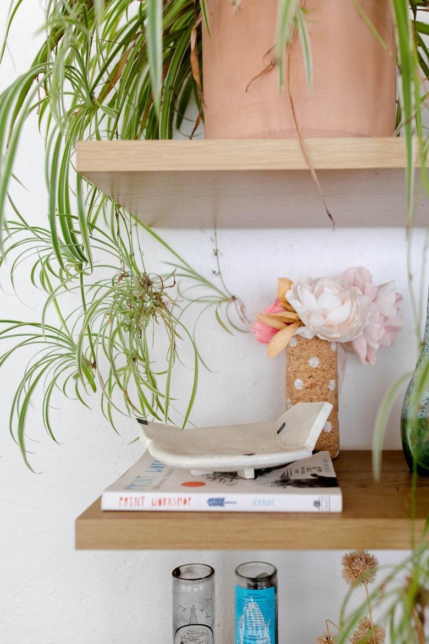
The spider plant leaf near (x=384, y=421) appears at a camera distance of seventy-seven centimetres.
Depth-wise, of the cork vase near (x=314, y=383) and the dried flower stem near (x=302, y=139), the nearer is the dried flower stem.
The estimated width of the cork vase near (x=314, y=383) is seven centimetres.
